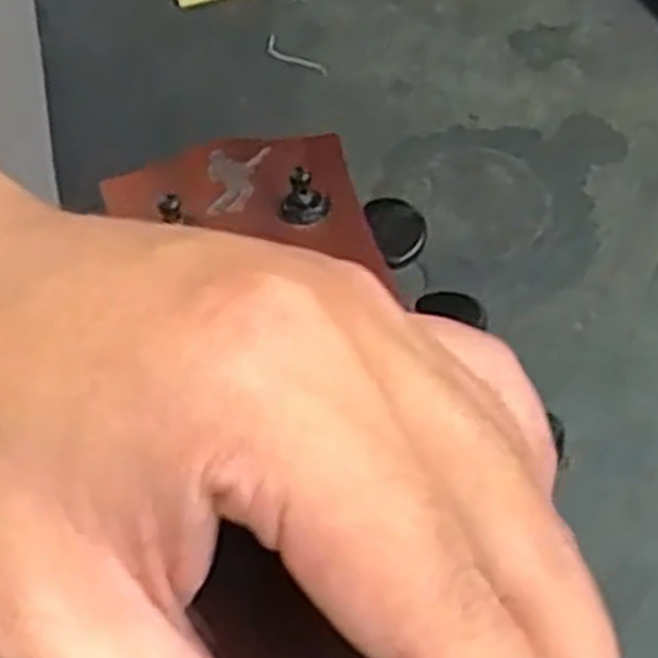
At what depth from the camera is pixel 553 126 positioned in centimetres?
32.9

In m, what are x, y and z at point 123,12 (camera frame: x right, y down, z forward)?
(-0.079, -0.120, 0.365)

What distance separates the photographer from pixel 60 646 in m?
0.127

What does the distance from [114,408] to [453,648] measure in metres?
0.052

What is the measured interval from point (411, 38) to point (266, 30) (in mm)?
54

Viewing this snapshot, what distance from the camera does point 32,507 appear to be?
12.4cm

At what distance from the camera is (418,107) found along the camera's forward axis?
338 millimetres

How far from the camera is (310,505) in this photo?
0.371ft

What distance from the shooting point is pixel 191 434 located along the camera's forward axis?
4.50 inches

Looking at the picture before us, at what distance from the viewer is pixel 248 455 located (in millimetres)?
114

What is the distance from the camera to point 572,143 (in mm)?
327

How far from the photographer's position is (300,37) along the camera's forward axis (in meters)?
0.354

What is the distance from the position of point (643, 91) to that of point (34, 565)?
0.935 ft

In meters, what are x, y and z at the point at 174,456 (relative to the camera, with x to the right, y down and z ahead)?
(-0.019, 0.016, 0.115)

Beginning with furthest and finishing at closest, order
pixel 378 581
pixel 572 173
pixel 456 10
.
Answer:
pixel 456 10 → pixel 572 173 → pixel 378 581

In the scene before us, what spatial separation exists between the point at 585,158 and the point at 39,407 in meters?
0.249

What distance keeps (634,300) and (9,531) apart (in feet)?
0.730

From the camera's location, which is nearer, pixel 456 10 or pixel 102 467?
pixel 102 467

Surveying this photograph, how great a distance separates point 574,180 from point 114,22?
0.184 metres

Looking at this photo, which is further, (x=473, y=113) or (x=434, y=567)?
(x=473, y=113)

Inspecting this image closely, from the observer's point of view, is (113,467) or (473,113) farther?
(473,113)

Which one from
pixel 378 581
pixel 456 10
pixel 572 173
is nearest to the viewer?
pixel 378 581

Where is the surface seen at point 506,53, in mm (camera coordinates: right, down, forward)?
(65, -101, 349)
